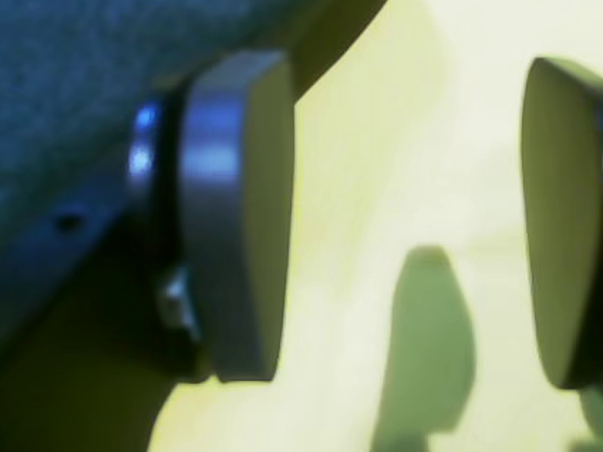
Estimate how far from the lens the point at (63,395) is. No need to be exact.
Roughly 3in.

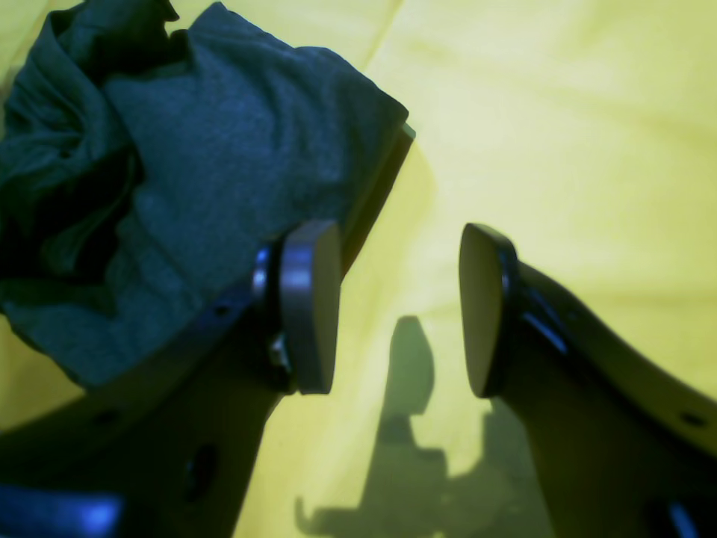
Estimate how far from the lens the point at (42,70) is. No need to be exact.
Roughly 9in.

